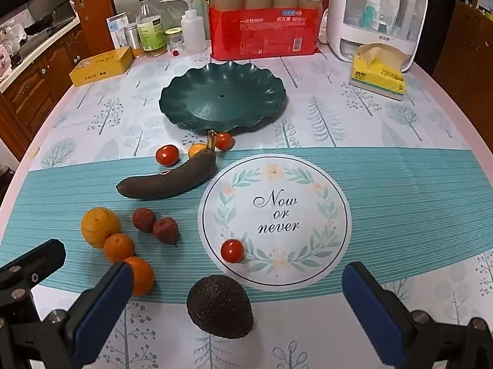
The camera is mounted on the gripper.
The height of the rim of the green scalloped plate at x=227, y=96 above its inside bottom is 17 mm.
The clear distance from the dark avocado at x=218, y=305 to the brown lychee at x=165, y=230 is 76 mm.
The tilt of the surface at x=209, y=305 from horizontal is 10 degrees.
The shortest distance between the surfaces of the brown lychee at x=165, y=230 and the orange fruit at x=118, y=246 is 28 mm.
